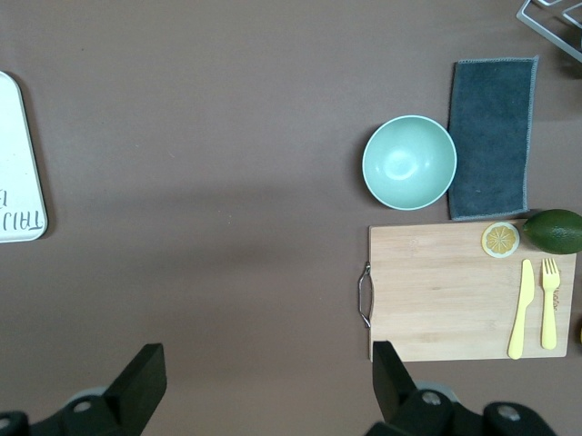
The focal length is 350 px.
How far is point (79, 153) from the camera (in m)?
0.554
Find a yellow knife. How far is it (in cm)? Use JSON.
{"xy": [526, 292], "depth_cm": 56.8}
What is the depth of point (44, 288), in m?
0.598
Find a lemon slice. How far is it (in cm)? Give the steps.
Pixel: (500, 240)
Edge pixels: (481, 239), (518, 239)
Size in the image = 518 - 481 = 37 px
Physical size ≈ 5.9 cm
Distance from the camera = focal length · physical size / size in the image = 350 · 5.9 / 37 = 55.8 cm
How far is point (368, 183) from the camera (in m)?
0.507
